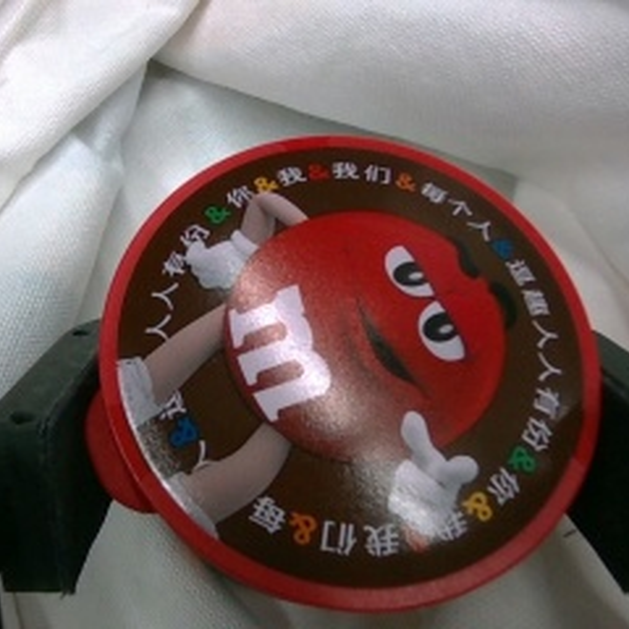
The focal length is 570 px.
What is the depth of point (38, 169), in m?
0.14
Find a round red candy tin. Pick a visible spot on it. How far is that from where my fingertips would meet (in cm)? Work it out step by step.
Where the fingertips would meet: at (321, 347), depth: about 11.2 cm
Round red candy tin: at (344, 412), depth: about 5.6 cm
Forward = object depth - fingertip depth = 5.6 - 11.2 = -5.6 cm
Right of the fingertips: about -0.2 cm
Down from the fingertips: about 0.3 cm
Total distance = sqrt(forward^2 + right^2 + down^2) = sqrt((-5.6)^2 + (-0.2)^2 + 0.3^2) = 5.6 cm
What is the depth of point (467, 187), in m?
0.07
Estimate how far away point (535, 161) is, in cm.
13.9
